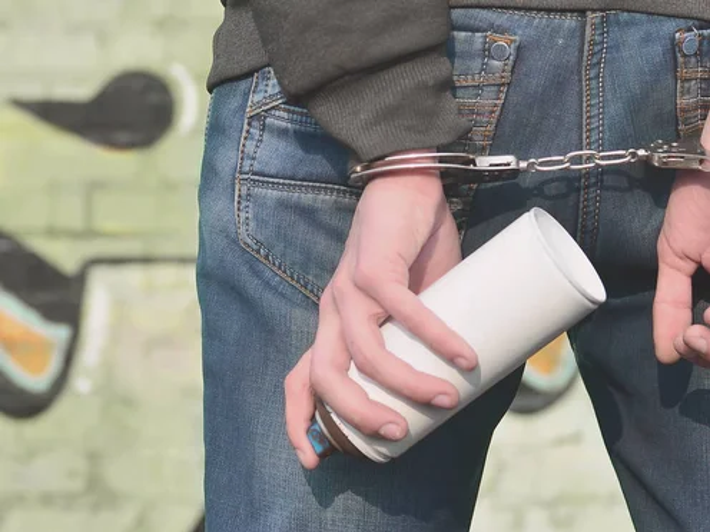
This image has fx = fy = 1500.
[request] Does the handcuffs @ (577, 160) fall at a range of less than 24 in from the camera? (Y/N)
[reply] N
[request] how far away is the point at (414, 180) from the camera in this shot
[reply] about 75.8 cm
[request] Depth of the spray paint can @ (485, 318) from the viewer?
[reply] about 73.0 cm
